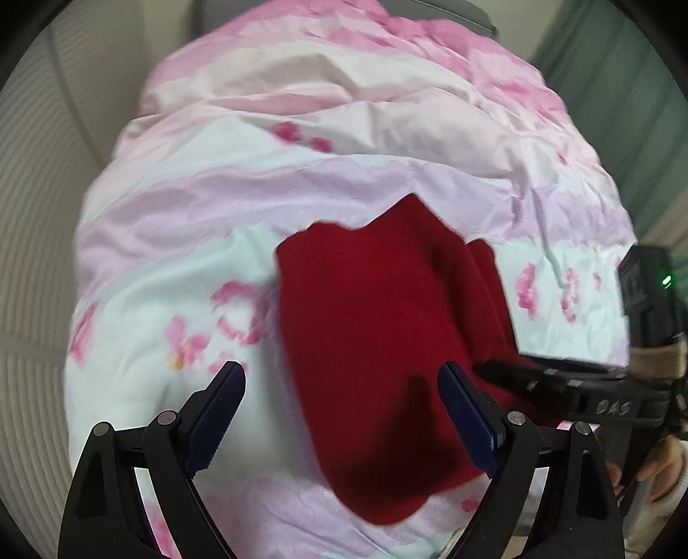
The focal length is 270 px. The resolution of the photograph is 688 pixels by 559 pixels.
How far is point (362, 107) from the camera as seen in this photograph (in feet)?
1.02

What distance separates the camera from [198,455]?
0.06 metres

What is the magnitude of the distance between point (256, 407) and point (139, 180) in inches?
12.26

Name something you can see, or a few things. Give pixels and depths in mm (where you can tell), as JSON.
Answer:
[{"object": "pink floral bedspread", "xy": [172, 241], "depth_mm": 249}, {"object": "folded dark red knit garment", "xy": [379, 327]}]

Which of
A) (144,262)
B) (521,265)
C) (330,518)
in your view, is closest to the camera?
(330,518)

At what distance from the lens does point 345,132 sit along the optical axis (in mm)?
315

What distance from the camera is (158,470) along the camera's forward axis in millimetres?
43

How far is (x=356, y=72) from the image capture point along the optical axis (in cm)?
29.7

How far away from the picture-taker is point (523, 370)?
0.12 meters

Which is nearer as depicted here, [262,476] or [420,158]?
[262,476]

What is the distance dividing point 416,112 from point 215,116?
28.5cm

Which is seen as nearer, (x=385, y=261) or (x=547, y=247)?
(x=385, y=261)

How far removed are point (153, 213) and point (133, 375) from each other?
0.612 ft

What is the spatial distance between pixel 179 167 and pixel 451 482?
1.285ft

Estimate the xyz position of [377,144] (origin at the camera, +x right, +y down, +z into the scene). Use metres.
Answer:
(0.051, -0.207, 0.326)

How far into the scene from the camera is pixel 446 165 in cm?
33.7

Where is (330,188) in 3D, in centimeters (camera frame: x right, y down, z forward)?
(-1.3, -12.8, 30.8)

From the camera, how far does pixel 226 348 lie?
0.794ft
